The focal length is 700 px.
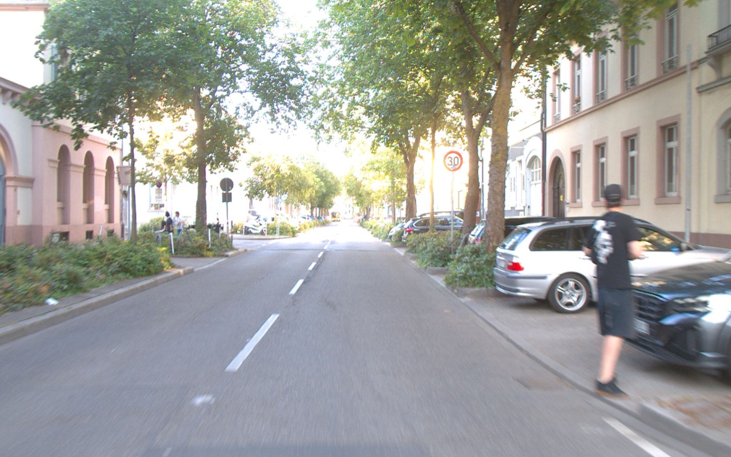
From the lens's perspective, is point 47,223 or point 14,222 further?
point 47,223

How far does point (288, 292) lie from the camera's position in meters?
14.4

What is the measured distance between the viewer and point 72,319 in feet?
36.0

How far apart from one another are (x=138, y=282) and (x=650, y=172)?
14.5m

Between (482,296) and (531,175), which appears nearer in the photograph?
(482,296)

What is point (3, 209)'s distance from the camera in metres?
24.3

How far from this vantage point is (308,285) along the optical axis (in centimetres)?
1582

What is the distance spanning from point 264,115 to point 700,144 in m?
18.6

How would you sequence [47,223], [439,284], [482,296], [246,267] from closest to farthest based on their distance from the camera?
[482,296], [439,284], [246,267], [47,223]

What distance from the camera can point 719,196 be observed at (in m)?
16.6

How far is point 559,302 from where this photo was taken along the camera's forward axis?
11054mm

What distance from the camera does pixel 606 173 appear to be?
24.5 meters

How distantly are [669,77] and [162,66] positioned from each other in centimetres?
1335

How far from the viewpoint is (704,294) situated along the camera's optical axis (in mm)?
6348

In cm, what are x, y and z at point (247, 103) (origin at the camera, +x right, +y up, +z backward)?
(-532, 538, -3142)

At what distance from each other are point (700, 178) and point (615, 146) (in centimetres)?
571

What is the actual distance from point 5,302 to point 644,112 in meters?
17.7

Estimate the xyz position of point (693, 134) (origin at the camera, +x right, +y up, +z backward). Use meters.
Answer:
(8.40, 2.29, -17.87)

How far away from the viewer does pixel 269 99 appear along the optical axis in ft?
97.3

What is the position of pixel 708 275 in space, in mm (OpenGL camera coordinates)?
(3286, -428, -6704)

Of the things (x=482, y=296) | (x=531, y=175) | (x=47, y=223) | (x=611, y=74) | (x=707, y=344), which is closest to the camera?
(x=707, y=344)

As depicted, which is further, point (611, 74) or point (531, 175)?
point (531, 175)

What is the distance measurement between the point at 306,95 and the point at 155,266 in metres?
14.4
